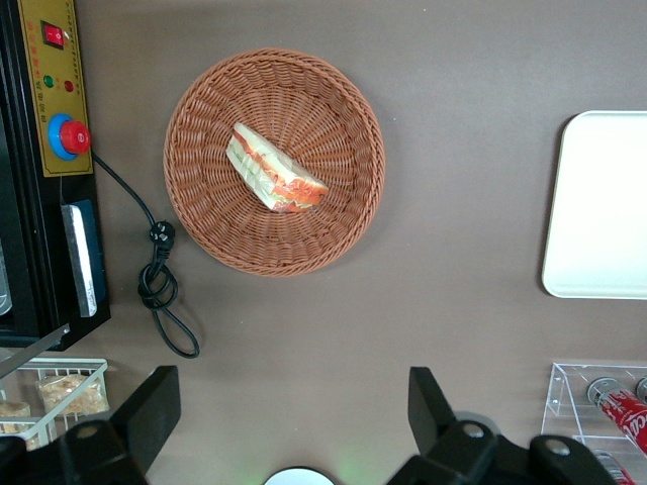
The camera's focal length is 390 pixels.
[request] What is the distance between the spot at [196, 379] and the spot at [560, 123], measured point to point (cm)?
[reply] 67.5 cm.
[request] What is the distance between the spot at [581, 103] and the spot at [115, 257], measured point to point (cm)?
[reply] 71.1 cm.
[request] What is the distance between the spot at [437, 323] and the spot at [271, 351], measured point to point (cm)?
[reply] 26.7 cm.
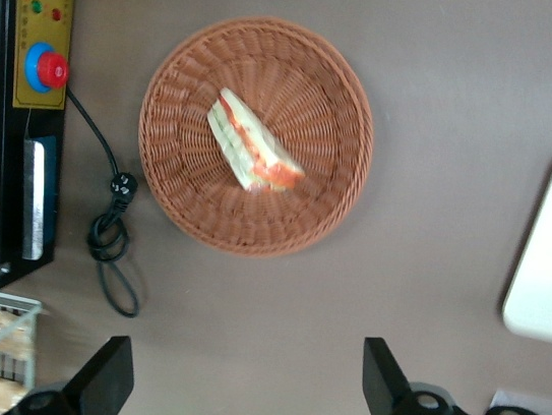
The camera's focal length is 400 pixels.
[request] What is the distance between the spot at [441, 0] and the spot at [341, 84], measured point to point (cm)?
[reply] 16.8 cm.
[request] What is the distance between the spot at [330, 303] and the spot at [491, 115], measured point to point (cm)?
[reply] 33.8 cm.
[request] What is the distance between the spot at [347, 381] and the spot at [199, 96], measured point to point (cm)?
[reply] 47.8 cm.
